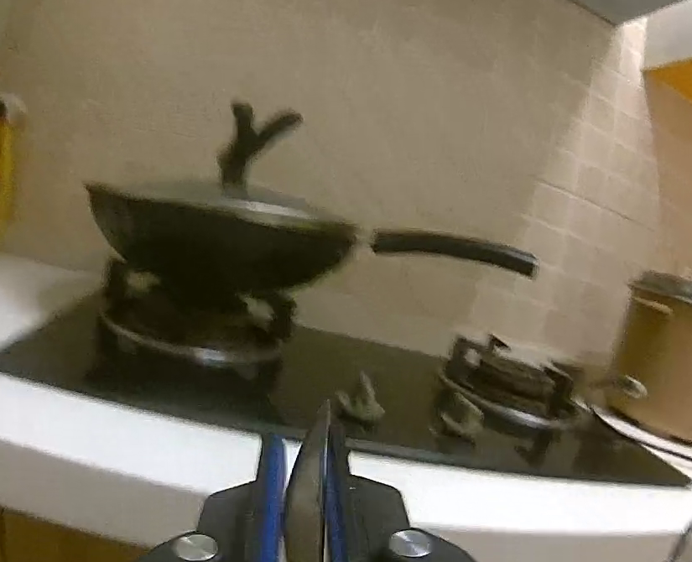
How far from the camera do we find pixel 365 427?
42.2 cm

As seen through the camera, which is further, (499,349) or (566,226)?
(566,226)

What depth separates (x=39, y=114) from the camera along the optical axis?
739 millimetres

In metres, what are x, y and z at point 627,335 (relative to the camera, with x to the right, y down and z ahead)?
(0.476, 0.083, 0.774)

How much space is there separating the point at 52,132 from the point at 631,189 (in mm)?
1113

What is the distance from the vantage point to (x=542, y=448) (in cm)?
48.6

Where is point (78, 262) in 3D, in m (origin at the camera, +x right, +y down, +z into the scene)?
(-0.448, -0.038, 0.787)

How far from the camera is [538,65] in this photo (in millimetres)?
889

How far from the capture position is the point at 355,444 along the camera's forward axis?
0.380 m

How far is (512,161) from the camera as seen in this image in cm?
90.4

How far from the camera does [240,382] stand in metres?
0.456

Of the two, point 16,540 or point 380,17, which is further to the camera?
point 380,17

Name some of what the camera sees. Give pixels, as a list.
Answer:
- metal spoon [312, 519]

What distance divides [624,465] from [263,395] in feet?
1.305

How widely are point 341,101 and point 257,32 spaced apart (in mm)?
188

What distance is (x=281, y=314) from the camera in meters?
0.594

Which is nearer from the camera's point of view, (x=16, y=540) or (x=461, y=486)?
(x=16, y=540)

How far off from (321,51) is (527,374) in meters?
0.605
